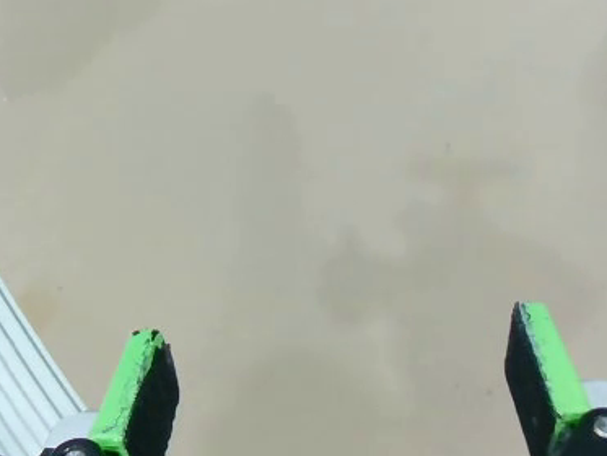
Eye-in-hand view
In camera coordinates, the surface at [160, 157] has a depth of 0.49 m.
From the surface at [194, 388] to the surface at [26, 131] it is 0.28 m.
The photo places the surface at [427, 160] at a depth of 0.46 m.
